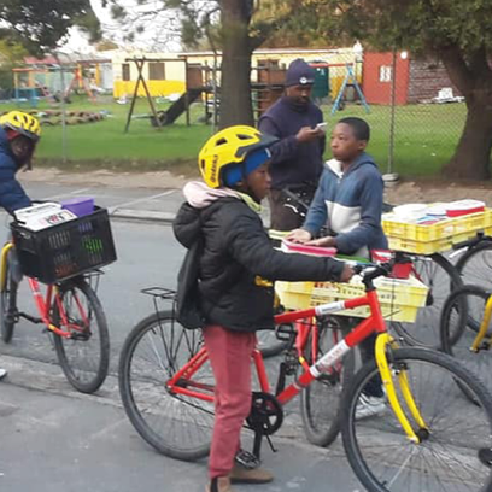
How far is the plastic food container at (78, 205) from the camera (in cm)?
560.5
